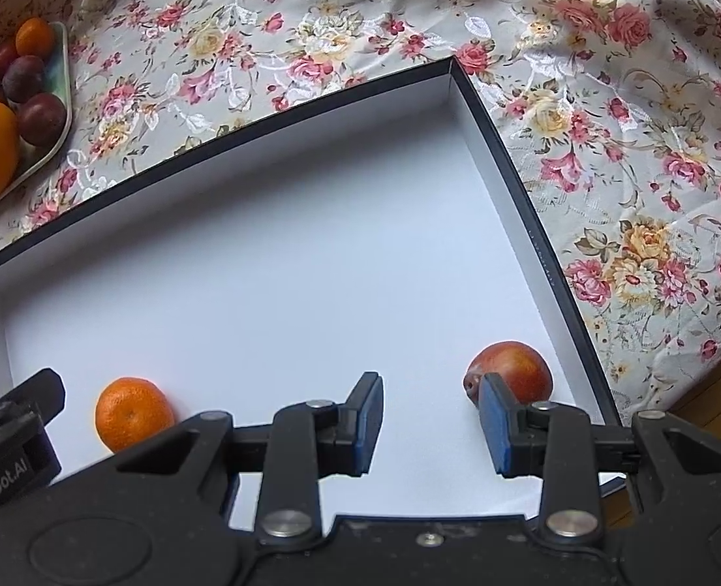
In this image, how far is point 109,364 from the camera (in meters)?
0.25

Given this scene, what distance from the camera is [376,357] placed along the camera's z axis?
0.24 m

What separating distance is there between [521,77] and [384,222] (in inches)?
4.85

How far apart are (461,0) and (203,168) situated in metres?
0.19

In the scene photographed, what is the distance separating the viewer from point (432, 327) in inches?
9.34

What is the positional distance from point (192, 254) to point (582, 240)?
0.21 metres

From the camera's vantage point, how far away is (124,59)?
11.78 inches

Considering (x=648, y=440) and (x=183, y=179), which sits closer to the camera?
(x=648, y=440)

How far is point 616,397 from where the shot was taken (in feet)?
0.75

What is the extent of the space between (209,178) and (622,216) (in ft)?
0.75

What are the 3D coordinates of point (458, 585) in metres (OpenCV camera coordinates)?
(0.010, 0.034, 0.048)

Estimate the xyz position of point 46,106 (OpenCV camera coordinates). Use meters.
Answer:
(-0.222, -0.121, 0.267)

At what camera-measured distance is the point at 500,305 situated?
0.772 feet

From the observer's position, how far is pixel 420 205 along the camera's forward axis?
9.77 inches

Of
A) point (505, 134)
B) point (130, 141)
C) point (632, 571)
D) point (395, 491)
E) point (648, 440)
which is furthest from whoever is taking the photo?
point (130, 141)

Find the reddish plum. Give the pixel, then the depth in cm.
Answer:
[512,361], 20.4 cm

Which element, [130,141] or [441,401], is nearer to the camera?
[441,401]

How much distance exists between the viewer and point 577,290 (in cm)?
23.5
